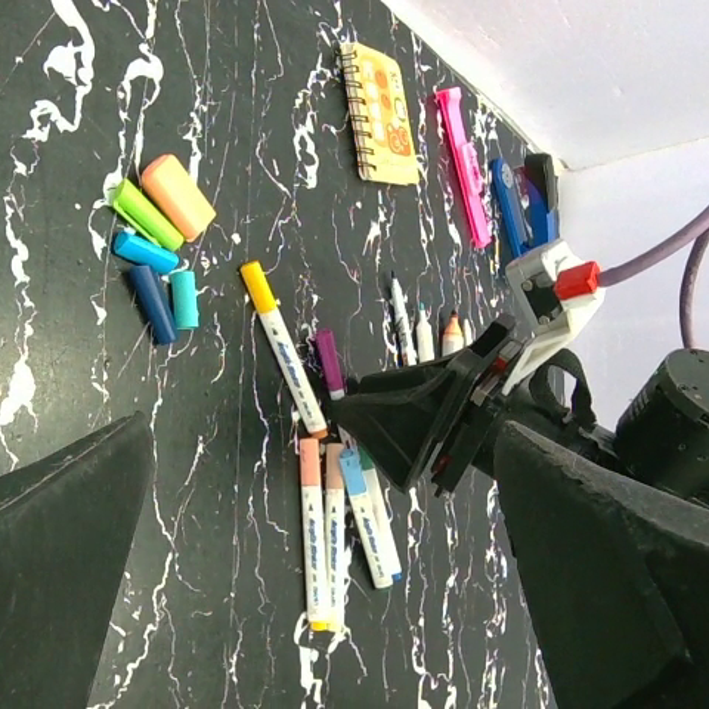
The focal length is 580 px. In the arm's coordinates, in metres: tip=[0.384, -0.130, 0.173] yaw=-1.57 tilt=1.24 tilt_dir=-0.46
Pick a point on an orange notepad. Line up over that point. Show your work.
Orange notepad: at (371, 74)
Where the gripper would land: (32, 433)
Error right in the image ~ 0.232 m
Error up in the image ~ 0.284 m
Image right, in the arm's axes = (cos(yaw), sin(yaw)) = (cos(-1.57), sin(-1.57)) = (0.001, -1.000)
Image up, in the arm's axes = (-sin(yaw), cos(yaw)) = (1.000, 0.001)
Move = error right * image right + error up * image up = 0.232 * (0.001, -1.000) + 0.284 * (1.000, 0.001) = (0.284, -0.232) m
Goal = tip + move = (0.384, -0.130) + (0.284, -0.232) = (0.668, -0.362) m
Length of the move = sqrt(0.284**2 + (-0.232)**2) = 0.367 m
Lined up before moving (within 0.02 m)? 0.367 >= 0.02, so no
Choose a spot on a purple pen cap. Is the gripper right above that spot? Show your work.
Purple pen cap: at (325, 336)
Where the gripper would land: (32, 433)
Error right in the image ~ 0.181 m
Error up in the image ~ 0.067 m
Image right, in the arm's axes = (cos(yaw), sin(yaw)) = (cos(-1.57), sin(-1.57)) = (0.001, -1.000)
Image up, in the arm's axes = (-sin(yaw), cos(yaw)) = (1.000, 0.001)
Move = error right * image right + error up * image up = 0.181 * (0.001, -1.000) + 0.067 * (1.000, 0.001) = (0.067, -0.181) m
Goal = tip + move = (0.384, -0.130) + (0.067, -0.181) = (0.451, -0.311) m
Length of the move = sqrt(0.067**2 + (-0.181)**2) = 0.193 m
Lined up (within 0.02 m)? 0.193 >= 0.02, so no
